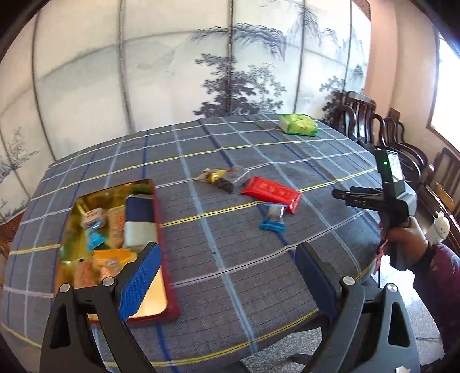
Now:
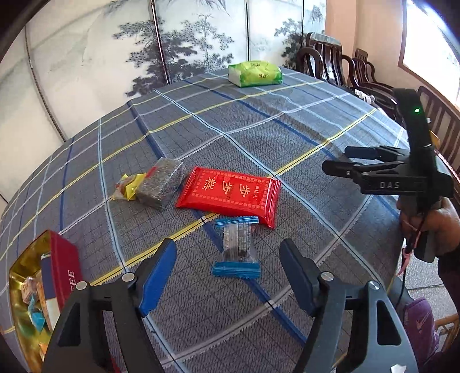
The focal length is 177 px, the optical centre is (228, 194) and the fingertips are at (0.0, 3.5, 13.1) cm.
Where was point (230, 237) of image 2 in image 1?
[273, 209]
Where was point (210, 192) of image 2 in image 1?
[263, 189]
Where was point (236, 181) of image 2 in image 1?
[278, 188]
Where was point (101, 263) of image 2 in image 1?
[183, 211]
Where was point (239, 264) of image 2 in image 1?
[275, 223]
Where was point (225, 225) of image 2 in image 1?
[270, 205]
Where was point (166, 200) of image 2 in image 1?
[235, 188]
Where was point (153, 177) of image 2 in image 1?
[232, 173]
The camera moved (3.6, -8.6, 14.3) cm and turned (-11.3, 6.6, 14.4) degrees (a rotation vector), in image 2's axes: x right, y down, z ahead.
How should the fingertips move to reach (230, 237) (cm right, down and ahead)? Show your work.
Same point in image 1: (273, 209)
Lens distortion: small
Without the rotation = (273, 209) rotated by (11.3, -6.6, -14.4) degrees = (250, 165)
Disparity in y = 165 - 237 = -72 px
Pixels from centre = 165 - 194 = -29 px
Depth = (focal length * move down - pixels from centre * move ahead) / disparity = (177 * (-8.6) - (-29) * 14.3) / (-72) = (-1522.2 - (-414.7)) / (-72) = -1107.5 / (-72) = 15.4 cm
Right of the camera = (x - centre x) * depth / focal length = (230 - 228) * 15.4 / 177 = 0.2 cm
Down from the camera = (y - centre y) * depth / focal length = (237 - 194) * 15.4 / 177 = 3.7 cm
From the fingertips = (right, down, depth) - fingertips = (0.2, 3.7, 15.4) - (0.0, 3.5, 13.1) = (0.2, 0.2, 2.3) cm
Between the fingers? no
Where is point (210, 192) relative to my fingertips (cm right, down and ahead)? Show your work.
Same point in image 1: (263, 189)
Lens distortion: small
Without the rotation = (263, 189) rotated by (11.3, -6.6, -14.4) degrees = (236, 148)
Disparity in y = 148 - 192 = -44 px
Pixels from centre = 148 - 194 = -46 px
Depth = (focal length * move down - pixels from centre * move ahead) / disparity = (177 * (-8.6) - (-46) * 14.3) / (-44) = (-1522.2 - (-657.8)) / (-44) = -864.4 / (-44) = 19.6 cm
Right of the camera = (x - centre x) * depth / focal length = (210 - 228) * 19.6 / 177 = -2.0 cm
Down from the camera = (y - centre y) * depth / focal length = (192 - 194) * 19.6 / 177 = -0.2 cm
From the fingertips = (right, down, depth) - fingertips = (-2.0, -0.2, 19.6) - (0.0, 3.5, 13.1) = (-2.0, -3.7, 6.5) cm
Between the fingers? no
